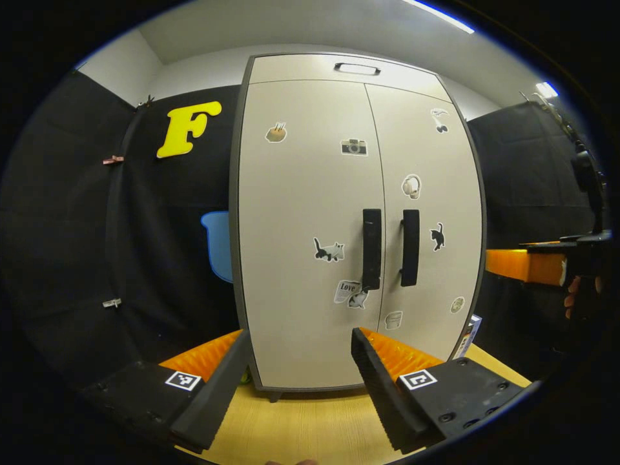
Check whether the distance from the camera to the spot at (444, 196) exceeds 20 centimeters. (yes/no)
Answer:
yes
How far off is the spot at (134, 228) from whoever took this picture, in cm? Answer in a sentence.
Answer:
The camera is separated from the spot at (134, 228) by 63.2 centimeters.
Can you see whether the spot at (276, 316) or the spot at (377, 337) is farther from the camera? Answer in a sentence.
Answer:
Between the spot at (276, 316) and the spot at (377, 337), the one lying at greater depth is the spot at (276, 316).
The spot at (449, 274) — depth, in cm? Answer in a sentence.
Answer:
The camera is separated from the spot at (449, 274) by 33.9 centimeters.
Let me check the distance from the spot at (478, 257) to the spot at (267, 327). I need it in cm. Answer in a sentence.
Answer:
The spot at (267, 327) lies at a distance from the spot at (478, 257) of about 47.1 centimeters.
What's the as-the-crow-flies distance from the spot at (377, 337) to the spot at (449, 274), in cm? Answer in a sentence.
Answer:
The spot at (377, 337) and the spot at (449, 274) are 32.1 centimeters apart.
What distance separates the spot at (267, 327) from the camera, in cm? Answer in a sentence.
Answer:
The camera's distance to the spot at (267, 327) comes out to 34.7 centimeters.
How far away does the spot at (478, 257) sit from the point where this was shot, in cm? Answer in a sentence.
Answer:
Measured from the camera, the spot at (478, 257) is 33.7 centimeters away.
